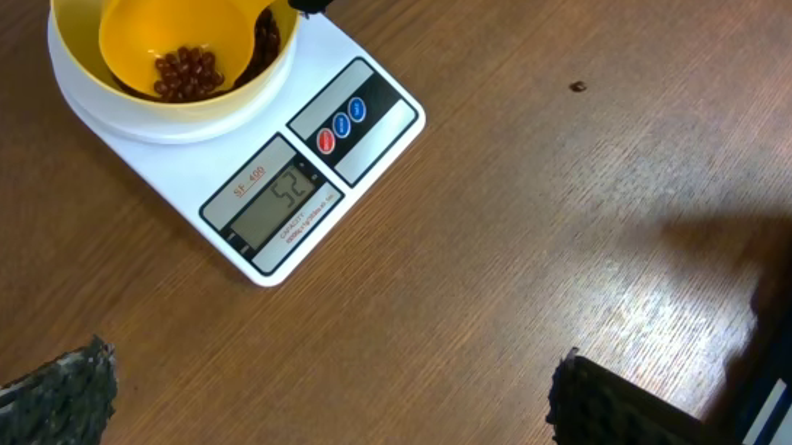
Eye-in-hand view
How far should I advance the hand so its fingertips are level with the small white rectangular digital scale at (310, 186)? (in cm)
19.0 centimetres more.

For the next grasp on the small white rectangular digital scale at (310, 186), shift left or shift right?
Should be left.

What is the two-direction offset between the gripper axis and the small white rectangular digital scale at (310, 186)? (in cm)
Shift 1.8 centimetres to the left and 4.0 centimetres down.

